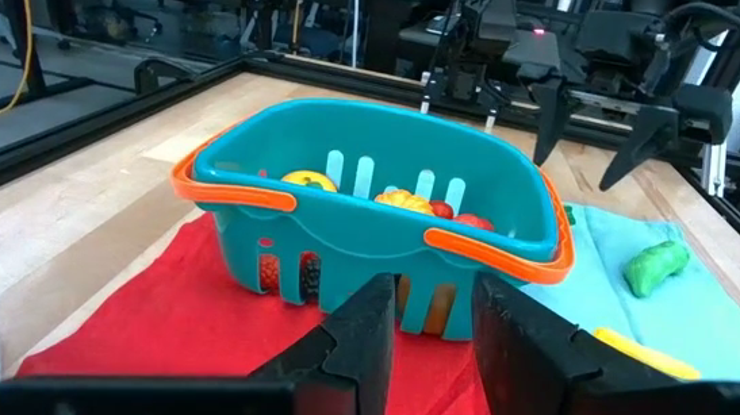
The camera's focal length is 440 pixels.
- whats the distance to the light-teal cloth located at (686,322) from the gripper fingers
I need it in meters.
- 0.338 meters.
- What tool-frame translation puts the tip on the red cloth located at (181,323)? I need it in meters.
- 0.140 meters left, then 0.095 meters down, then 0.130 meters forward.
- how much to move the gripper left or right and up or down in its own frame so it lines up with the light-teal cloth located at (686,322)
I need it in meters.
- 0.226 meters right, then 0.144 meters down.
